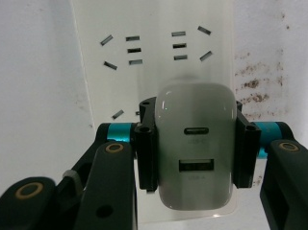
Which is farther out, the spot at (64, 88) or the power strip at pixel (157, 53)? The spot at (64, 88).
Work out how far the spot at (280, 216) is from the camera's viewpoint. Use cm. 6.4 centimeters.
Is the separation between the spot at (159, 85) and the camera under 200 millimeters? Yes.
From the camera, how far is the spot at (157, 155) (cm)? 8.8 centimeters.
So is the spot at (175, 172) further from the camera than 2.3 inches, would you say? Yes.
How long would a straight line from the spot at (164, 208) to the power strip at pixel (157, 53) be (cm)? 9.9 centimeters.
